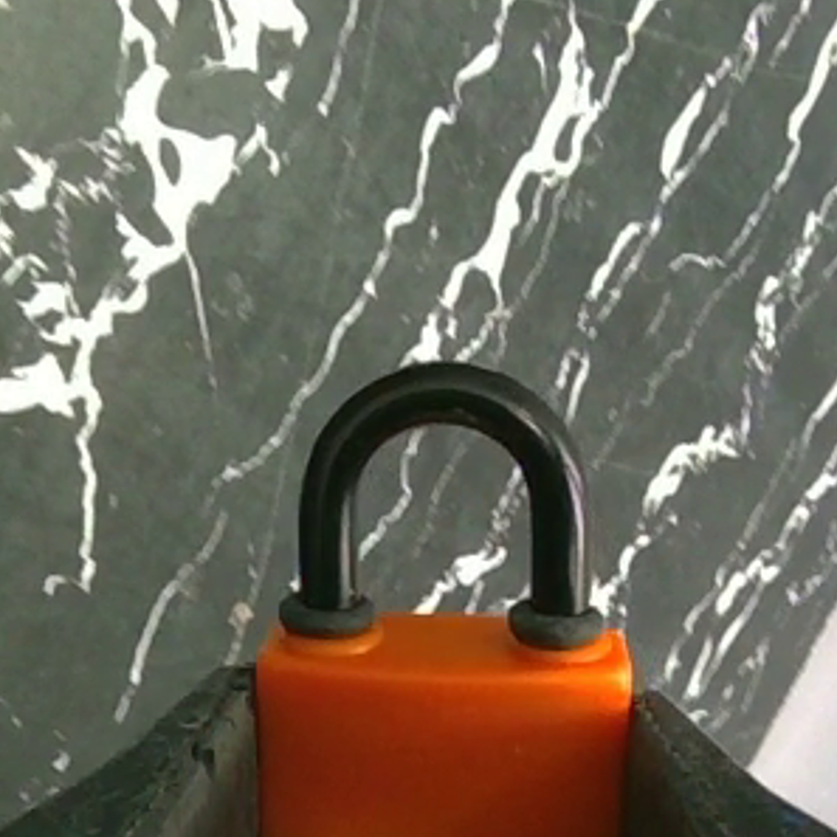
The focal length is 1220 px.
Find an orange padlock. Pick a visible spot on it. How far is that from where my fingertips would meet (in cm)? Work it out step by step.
Where the fingertips would meet: pixel (440, 717), depth: about 14.9 cm
Orange padlock: pixel (443, 717), depth: about 13.0 cm
Forward = object depth - fingertip depth = 13.0 - 14.9 = -1.9 cm
Right of the fingertips: about 0.1 cm
Down from the fingertips: about -0.2 cm
Distance = sqrt(forward^2 + right^2 + down^2) = sqrt((-1.9)^2 + 0.1^2 + (-0.2)^2) = 1.9 cm
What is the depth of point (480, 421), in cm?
12.6
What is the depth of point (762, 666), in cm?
59.4
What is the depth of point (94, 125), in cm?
21.3
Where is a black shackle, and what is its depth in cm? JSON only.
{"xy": [435, 393], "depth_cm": 12.5}
